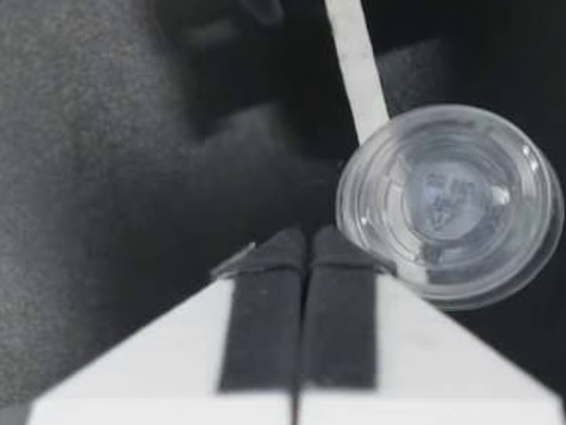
How long would a straight line from the cup located at (451, 202) to the surface at (505, 238) be? Answer in a sentence.
A string stretched from the cup located at (451, 202) to the surface at (505, 238) would measure 1.5 cm.
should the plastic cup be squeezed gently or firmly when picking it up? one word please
gently
is the surface at (108, 273) behind the cup located at (451, 202) depth-wise
Reply YES or NO.
YES
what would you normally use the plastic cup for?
it's normally used for holding small amounts of food, sauce or drink.
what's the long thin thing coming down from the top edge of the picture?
a white strip
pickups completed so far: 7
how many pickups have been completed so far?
7 pickups have been completed so far.
